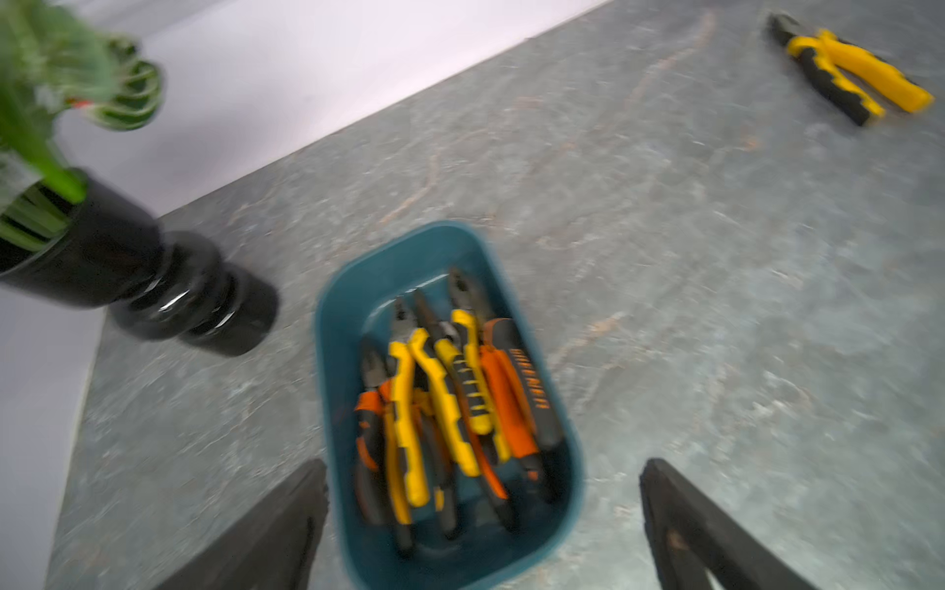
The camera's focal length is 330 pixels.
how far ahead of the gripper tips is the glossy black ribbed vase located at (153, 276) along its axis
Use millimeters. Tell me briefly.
About 192 millimeters, forward only.
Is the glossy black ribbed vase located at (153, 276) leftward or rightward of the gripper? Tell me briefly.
Going by the photo, left.
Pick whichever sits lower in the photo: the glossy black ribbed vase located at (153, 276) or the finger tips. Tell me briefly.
The finger tips are lower in the photo.
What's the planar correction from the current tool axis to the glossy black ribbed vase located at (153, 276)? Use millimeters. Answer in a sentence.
Move the gripper 272 millimeters to the left and 27 millimeters down.
